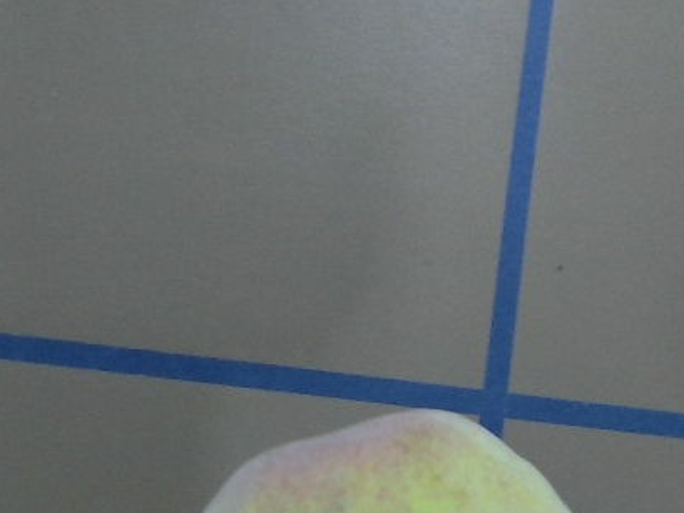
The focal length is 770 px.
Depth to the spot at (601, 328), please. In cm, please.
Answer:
32.3 centimetres
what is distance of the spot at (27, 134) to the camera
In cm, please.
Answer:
30.6 centimetres
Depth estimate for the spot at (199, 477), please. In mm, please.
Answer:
305 millimetres
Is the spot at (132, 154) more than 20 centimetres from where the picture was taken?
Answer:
yes
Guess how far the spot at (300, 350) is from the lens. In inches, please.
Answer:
12.3 inches
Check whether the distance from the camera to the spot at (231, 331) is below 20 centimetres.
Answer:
no
